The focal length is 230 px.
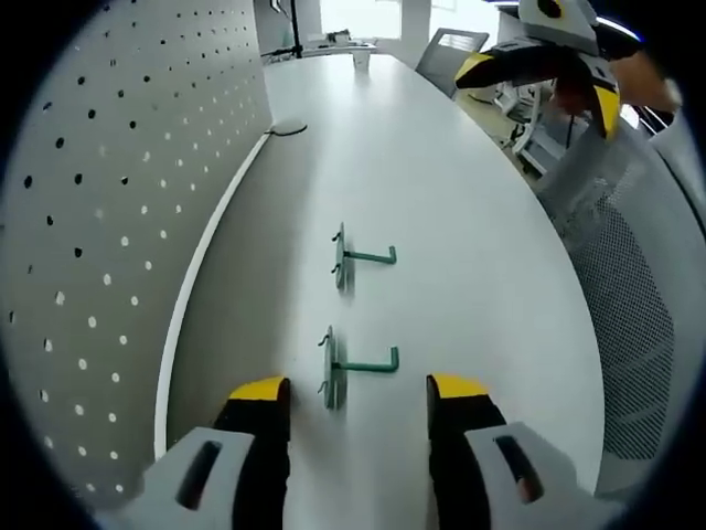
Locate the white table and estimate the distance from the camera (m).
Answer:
(463, 220), 0.188 m

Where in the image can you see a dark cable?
[287, 134]

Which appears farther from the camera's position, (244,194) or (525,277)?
(244,194)

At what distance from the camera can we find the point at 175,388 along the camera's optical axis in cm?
11.1

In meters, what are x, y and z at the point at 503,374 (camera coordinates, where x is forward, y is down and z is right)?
(0.118, 0.068, 0.096)

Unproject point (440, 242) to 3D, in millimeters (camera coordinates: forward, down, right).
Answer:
(175, -22, 67)

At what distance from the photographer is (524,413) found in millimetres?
101

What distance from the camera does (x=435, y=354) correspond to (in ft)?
0.42

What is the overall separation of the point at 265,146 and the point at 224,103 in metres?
0.11

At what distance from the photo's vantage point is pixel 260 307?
147 millimetres

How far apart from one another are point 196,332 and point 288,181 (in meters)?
0.17

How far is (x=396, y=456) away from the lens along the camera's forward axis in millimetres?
97

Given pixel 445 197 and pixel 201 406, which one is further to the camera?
pixel 445 197

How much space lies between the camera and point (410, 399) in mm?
116

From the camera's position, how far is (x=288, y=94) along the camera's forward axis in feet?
1.42

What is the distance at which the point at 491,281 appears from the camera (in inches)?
6.12

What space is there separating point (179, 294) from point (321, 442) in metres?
0.14

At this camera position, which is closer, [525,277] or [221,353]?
[221,353]

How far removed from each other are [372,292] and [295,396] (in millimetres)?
82

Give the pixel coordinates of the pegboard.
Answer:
(99, 220)
